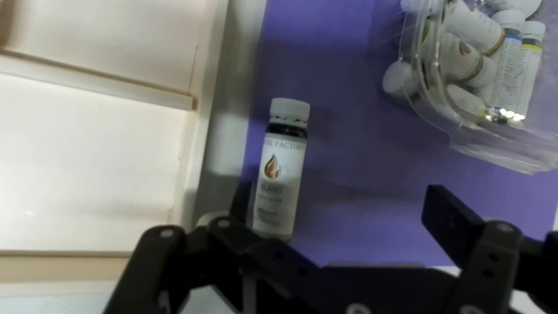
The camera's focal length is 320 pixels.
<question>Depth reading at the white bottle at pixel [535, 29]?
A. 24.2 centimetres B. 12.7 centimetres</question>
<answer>A. 24.2 centimetres</answer>
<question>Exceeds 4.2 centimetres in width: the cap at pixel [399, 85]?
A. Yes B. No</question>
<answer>B. No</answer>
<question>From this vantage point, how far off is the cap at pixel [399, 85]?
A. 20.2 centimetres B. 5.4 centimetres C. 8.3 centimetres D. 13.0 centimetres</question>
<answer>A. 20.2 centimetres</answer>
